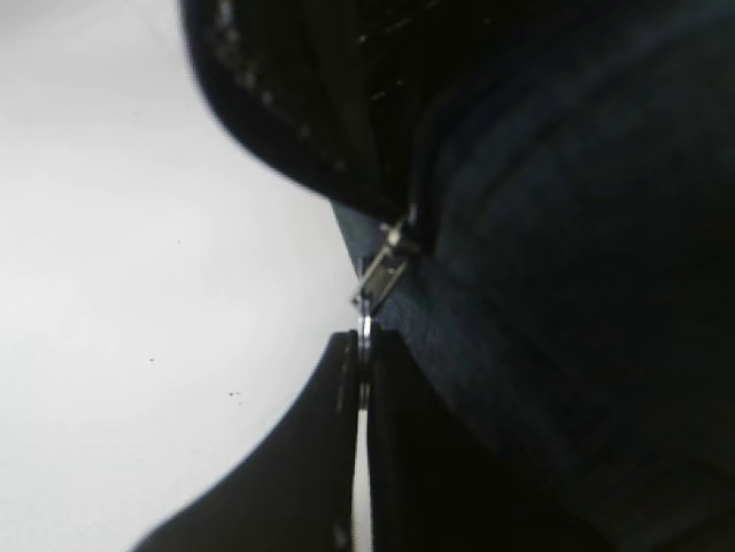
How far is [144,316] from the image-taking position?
0.198 metres

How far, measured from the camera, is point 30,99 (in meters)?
0.271

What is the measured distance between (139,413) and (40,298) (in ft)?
0.210

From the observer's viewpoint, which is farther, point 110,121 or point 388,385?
point 110,121

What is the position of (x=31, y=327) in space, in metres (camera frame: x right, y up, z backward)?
(-0.117, -0.025, -0.197)

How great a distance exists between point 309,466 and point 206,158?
0.195m

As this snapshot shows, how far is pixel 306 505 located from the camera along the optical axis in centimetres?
6.3

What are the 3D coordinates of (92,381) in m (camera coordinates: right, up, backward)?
(-0.090, -0.041, -0.184)

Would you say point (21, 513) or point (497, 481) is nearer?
point (497, 481)

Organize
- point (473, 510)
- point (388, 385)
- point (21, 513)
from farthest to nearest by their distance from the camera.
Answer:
1. point (21, 513)
2. point (388, 385)
3. point (473, 510)

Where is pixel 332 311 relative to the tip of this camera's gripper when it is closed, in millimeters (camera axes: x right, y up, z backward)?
(-12, 6, -73)

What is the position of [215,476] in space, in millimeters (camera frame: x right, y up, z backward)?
(-45, -64, -163)

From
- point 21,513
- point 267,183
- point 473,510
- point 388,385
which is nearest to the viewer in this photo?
point 473,510

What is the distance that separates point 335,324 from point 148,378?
63 mm

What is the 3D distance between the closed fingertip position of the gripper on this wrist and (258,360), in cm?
7.3

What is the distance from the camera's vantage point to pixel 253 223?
0.220m

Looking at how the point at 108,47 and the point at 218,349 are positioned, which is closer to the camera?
the point at 218,349

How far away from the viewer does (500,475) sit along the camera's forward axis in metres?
0.070

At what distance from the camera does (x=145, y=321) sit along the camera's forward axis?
196 millimetres

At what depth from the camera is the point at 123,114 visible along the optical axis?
26.3 cm

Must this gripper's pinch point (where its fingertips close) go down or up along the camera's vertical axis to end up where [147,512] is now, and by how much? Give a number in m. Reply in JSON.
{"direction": "down", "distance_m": 0.046}

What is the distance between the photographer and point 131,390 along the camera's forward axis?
18.1cm

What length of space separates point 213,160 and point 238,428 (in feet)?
0.395

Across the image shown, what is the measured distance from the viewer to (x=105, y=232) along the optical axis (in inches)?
8.71

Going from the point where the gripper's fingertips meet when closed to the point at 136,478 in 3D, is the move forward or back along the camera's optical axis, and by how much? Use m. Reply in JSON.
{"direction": "forward", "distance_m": 0.043}

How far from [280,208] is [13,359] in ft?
0.344
